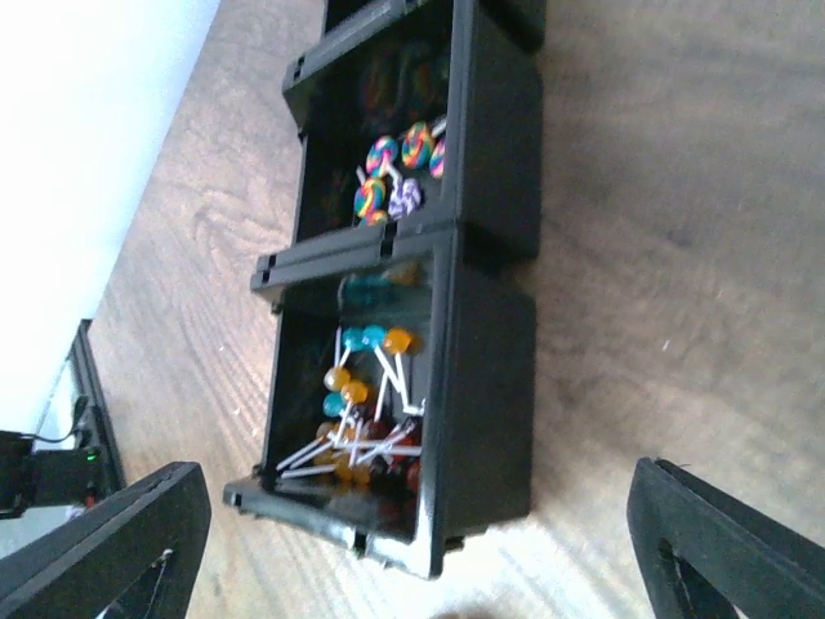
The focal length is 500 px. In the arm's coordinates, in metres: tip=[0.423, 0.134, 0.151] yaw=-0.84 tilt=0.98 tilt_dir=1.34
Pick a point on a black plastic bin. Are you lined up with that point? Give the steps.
Black plastic bin: at (471, 370)
Spot straight below the gripper: (646, 480)
Gap right in the image ≈ -0.042 m
Gap up in the image ≈ 0.040 m
Image right, in the arm's axes = (cos(yaw), sin(yaw)) = (cos(-0.84), sin(-0.84)) = (0.667, -0.745)
Image up, in the arm's axes = (-sin(yaw), cos(yaw)) = (0.745, 0.667)
Move = gap right · image right + gap up · image up = -0.042 · (0.667, -0.745) + 0.040 · (0.745, 0.667) = (0.002, 0.058) m
Target = tip + move = (0.423, 0.134) + (0.002, 0.058) = (0.425, 0.192) m
Length of the move = √(0.002² + 0.058²) = 0.058 m
Lined up (within 0.02 m)? 0.058 ≥ 0.02, so no
